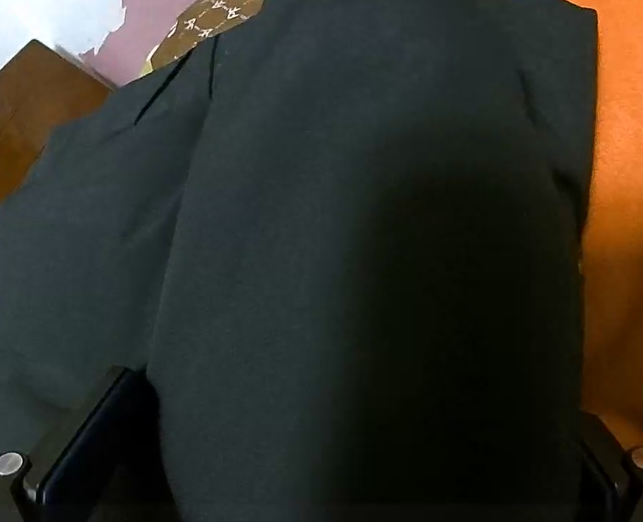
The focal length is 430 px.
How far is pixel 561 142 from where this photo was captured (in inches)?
4.14

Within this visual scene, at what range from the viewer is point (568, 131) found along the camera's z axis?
0.347ft

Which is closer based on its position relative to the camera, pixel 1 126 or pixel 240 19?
pixel 240 19

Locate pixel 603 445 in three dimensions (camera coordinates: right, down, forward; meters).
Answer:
(0.059, 0.039, 0.070)

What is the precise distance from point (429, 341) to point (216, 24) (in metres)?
0.818

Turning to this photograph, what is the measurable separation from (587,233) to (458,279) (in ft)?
0.165

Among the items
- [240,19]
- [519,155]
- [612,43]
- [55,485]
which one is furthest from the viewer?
[240,19]

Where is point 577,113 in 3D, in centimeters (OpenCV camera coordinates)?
(7.6, -4.3, 10.7)

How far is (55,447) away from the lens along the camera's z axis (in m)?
0.074

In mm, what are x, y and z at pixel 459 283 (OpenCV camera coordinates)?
(27, 4, 80)

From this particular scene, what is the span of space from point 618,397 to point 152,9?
139.3 centimetres

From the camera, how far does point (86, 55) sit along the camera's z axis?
1239mm

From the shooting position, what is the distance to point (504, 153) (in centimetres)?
8.9

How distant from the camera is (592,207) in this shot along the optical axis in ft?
0.332

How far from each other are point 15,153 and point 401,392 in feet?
4.466

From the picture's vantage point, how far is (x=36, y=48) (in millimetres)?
1099

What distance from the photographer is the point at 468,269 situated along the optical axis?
0.081 m

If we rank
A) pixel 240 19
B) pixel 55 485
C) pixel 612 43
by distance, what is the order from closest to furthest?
pixel 55 485 < pixel 612 43 < pixel 240 19

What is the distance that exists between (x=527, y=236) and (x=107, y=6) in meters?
1.455

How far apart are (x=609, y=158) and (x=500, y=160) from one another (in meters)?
0.045

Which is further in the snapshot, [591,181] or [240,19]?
[240,19]

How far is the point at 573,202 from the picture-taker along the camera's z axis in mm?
102
